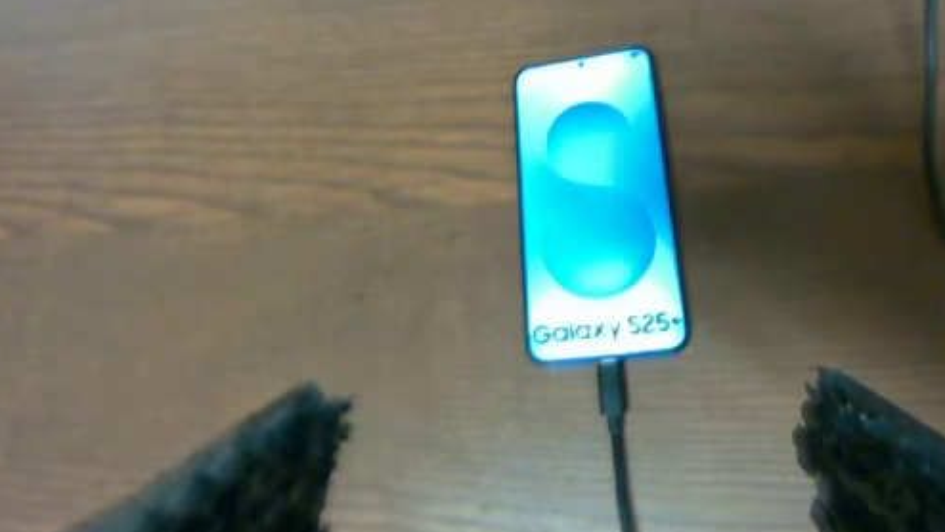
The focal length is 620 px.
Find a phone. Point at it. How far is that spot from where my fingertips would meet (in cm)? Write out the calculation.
Where the fingertips would meet: pixel (555, 441), depth ≈ 9.5 cm
Phone: pixel (597, 234), depth ≈ 29.7 cm
Ahead = object depth − fingertip depth = 29.7 − 9.5 = 20.2 cm
Right of the fingertips ≈ 2.0 cm
Down from the fingertips ≈ -2.5 cm
Distance = √(ahead² + right² + down²) = √(20.2² + 2.0² + (-2.5)²) = 20.5 cm
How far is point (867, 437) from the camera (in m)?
0.077
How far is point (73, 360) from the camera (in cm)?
34.3
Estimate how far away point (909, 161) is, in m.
0.288
